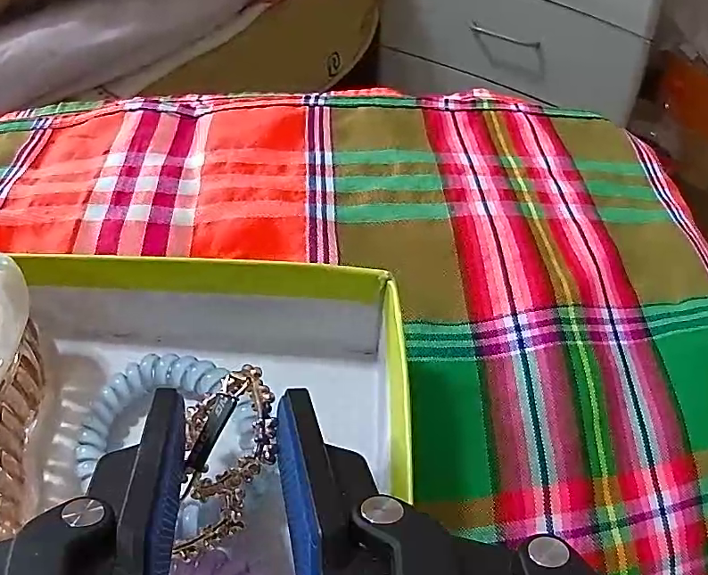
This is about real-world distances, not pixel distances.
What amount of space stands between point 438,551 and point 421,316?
10.5cm

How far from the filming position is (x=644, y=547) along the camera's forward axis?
0.126 meters

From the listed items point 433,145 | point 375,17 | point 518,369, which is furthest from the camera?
point 375,17

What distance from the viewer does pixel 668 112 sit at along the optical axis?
766mm

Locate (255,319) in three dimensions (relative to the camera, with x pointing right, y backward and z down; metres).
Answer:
(-0.027, -0.149, 0.009)

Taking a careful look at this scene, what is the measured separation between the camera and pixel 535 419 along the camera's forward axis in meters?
0.152

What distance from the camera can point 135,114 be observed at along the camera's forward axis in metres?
0.225

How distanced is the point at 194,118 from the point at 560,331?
0.175 m

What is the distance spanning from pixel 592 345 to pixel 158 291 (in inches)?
5.34

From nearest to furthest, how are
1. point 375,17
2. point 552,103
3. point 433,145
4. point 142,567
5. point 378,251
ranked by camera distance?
point 142,567 < point 378,251 < point 433,145 < point 552,103 < point 375,17

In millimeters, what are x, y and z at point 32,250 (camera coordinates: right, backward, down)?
(-116, -175, -13)

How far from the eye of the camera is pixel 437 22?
0.705 metres

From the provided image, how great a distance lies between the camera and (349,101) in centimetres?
24.1

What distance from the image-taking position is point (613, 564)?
0.123 meters

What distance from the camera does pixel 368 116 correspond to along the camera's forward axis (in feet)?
0.781

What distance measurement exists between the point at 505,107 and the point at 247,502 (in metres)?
0.211

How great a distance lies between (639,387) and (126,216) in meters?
0.189

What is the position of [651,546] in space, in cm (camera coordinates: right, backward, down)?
(8.8, -12.6, 7.1)

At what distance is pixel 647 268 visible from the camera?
7.52 inches

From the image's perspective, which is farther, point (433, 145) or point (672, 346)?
point (433, 145)

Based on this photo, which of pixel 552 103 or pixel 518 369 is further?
pixel 552 103

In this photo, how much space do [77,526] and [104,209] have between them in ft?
0.489
